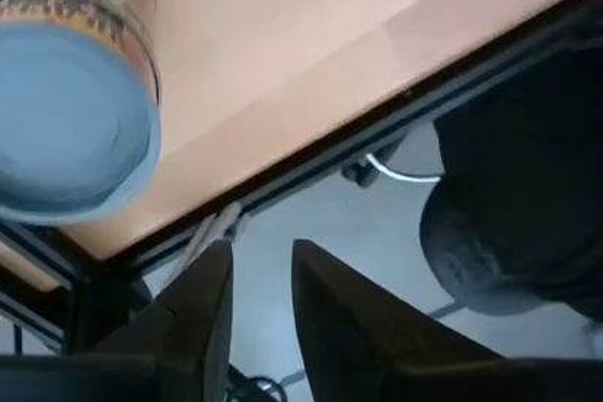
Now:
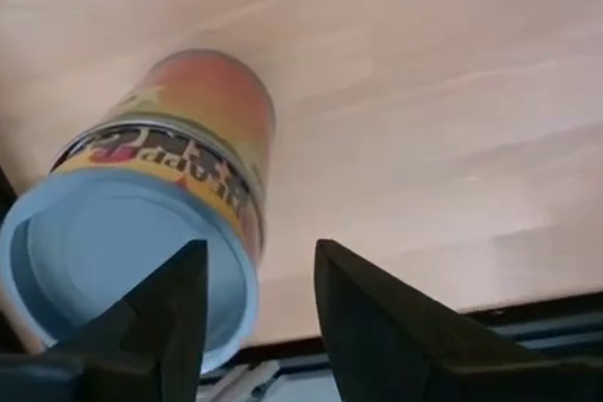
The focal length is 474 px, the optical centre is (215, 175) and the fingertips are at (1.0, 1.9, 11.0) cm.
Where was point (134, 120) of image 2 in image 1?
out of view
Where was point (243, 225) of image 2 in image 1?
[123, 47]
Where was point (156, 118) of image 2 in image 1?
out of view
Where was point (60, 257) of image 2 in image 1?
out of view
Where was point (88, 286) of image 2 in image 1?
[6, 146]
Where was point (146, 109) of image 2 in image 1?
out of view
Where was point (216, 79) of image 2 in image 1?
out of view
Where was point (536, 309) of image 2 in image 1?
[437, 77]
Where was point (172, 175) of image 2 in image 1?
[39, 18]
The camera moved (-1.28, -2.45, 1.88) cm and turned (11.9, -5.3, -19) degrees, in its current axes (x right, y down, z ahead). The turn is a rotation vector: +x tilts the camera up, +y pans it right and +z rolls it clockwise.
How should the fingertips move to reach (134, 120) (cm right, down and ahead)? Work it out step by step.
Same point in image 1: out of view, so can't triangulate
Depth by eye ≈ 13.5 cm
Right of the camera = (x − centre x) × depth / focal length = (134 − 215) × 13.5 / 474 = -2.3 cm
Down from the camera = (y − centre y) × depth / focal length = (120 − 175) × 13.5 / 474 = -1.6 cm
From the fingertips = (right, down, depth) − fingertips = (-2.3, -1.6, 13.5) − (1.0, 1.9, 11.0) = (-3.3, -3.5, 2.5) cm
Would the fingertips close on that exact spot? no
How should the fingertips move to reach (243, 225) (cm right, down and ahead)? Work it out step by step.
Same point in image 1: (123, 47)
Lens distortion: small
Corrected for the turn = (123, 47) rotated by (-11.9, 5.3, 19) degrees = (198, 133)
Shift in y = 133 − 225 = -92 px
Pixels from centre = 133 − 175 = -42 px
Depth = (focal length × move down − pixels from centre × move ahead) / shift = (474 × (-2.45) − (-42) × 1.88) / (-92) = (-1161.3 − (-78.96)) / (-92) = -1082.34 / (-92) = 11.8 cm
Right of the camera = (x − centre x) × depth / focal length = (243 − 215) × 11.8 / 474 = 0.7 cm
Down from the camera = (y − centre y) × depth / focal length = (225 − 175) × 11.8 / 474 = 1.2 cm
From the fingertips = (right, down, depth) − fingertips = (0.7, 1.2, 11.8) − (1.0, 1.9, 11.0) = (-0.3, -0.7, 0.8) cm
Would the fingertips close on that exact spot? maybe
